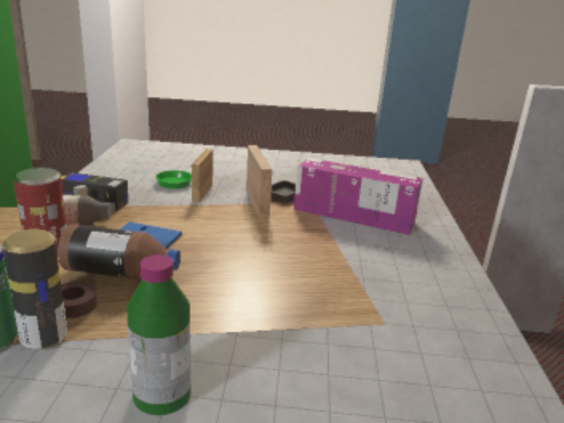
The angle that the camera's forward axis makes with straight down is 67°.
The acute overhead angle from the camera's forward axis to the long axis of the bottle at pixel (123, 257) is 84°.
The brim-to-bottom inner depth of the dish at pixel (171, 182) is 1.3 cm.
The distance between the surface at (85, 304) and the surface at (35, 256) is 13.2 cm.
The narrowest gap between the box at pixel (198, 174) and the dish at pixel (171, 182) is 2.5 cm.
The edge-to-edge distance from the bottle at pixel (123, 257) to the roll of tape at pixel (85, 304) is 3.1 cm.
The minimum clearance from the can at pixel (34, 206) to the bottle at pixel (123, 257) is 4.1 cm.
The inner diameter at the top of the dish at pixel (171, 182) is 7.6 cm.
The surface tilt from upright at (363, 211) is 0°.
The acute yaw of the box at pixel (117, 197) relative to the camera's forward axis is 80°.
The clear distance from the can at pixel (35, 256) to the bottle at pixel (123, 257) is 10.4 cm.
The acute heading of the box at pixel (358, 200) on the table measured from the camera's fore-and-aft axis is 69°.
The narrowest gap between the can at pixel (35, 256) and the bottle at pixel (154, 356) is 12.1 cm.
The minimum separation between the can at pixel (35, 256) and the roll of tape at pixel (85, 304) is 1.5 cm.
